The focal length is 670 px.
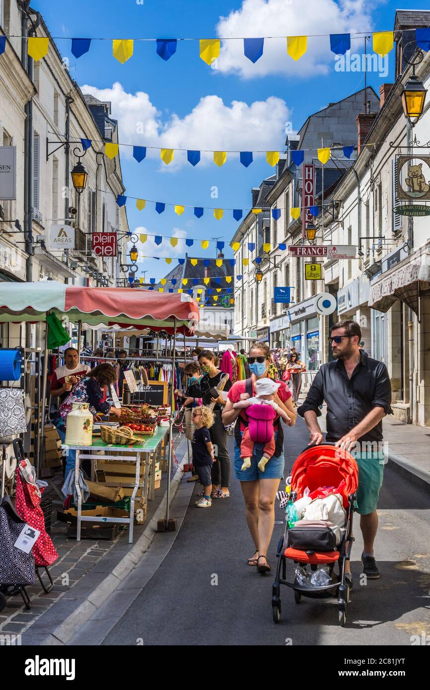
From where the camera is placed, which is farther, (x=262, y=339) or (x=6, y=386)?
(x=262, y=339)

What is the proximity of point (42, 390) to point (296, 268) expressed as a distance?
2989cm

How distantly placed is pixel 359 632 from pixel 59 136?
19706 mm

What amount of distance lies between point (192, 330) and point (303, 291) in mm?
26170

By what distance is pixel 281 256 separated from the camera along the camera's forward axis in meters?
41.7

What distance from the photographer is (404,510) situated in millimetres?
8031

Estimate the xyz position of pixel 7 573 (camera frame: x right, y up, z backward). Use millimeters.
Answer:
(-1349, -1488, -4379)

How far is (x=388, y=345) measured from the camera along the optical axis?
19.6 m

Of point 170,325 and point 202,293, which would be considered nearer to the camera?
point 170,325

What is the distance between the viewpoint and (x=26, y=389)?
926cm

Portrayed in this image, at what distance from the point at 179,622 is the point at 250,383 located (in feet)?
6.57

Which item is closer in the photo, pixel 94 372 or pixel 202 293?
pixel 94 372

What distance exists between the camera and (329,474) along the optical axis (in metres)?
4.76

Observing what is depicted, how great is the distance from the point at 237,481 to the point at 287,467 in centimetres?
96

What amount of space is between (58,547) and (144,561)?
813mm

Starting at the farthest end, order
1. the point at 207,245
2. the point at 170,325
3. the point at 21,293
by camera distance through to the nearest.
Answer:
the point at 207,245, the point at 170,325, the point at 21,293

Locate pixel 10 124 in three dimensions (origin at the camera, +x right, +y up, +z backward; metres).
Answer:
(-4.98, 5.37, -16.41)

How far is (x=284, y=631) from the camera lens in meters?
4.21

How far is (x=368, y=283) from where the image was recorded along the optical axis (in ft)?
73.6

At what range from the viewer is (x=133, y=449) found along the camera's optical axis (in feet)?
21.3

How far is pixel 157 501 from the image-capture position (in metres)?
8.59

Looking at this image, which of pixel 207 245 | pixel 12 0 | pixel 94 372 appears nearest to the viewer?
pixel 94 372

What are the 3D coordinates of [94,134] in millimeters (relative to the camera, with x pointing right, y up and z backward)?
(-5203, 9087, -29078)
